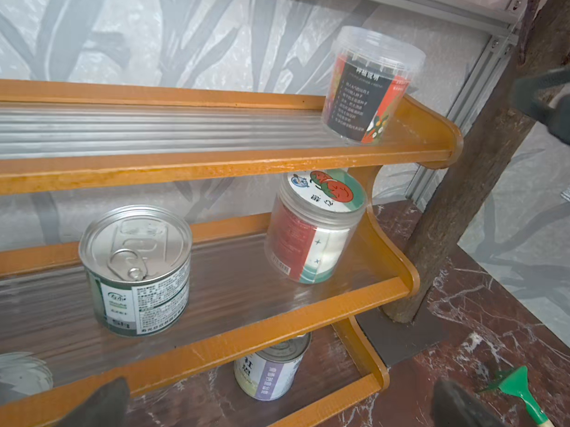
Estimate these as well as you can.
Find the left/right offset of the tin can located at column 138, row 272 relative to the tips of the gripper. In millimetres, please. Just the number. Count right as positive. -93
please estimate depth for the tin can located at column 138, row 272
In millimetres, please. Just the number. 210
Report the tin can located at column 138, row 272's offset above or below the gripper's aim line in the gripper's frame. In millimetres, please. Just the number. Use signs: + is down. 35
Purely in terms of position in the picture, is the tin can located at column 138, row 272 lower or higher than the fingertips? higher
